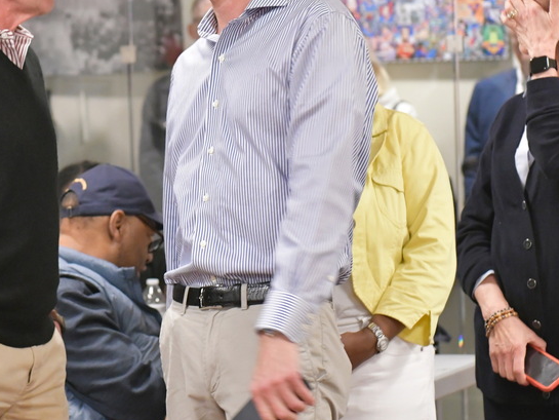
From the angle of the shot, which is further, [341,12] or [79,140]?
[79,140]

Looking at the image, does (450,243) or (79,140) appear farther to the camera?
(79,140)

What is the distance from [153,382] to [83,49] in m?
2.54

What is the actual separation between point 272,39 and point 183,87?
209mm

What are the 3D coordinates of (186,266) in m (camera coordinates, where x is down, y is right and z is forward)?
(0.09, -0.14, 2.65)

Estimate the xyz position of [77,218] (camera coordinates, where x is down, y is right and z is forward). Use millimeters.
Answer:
(17, -409, 3499)

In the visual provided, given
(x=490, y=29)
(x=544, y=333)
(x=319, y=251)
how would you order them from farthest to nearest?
(x=490, y=29) > (x=544, y=333) > (x=319, y=251)

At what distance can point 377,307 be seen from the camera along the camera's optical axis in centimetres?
337

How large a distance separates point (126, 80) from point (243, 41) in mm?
3068

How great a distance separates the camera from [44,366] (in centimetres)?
281

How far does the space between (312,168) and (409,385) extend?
981 millimetres

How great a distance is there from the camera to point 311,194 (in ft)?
8.27

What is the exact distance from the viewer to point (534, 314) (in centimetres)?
304

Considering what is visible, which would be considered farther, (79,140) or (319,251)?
(79,140)

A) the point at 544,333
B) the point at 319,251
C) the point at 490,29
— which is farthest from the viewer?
the point at 490,29

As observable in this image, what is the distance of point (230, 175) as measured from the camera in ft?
8.56

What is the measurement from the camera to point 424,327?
3429 millimetres

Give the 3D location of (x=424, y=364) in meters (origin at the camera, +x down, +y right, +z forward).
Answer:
(0.30, 0.28, 3.46)

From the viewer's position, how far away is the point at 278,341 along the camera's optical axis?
8.11ft

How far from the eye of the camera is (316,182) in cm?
252

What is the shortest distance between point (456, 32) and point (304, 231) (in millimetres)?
2975

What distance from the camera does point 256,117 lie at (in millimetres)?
2607

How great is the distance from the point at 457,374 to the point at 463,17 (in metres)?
1.56
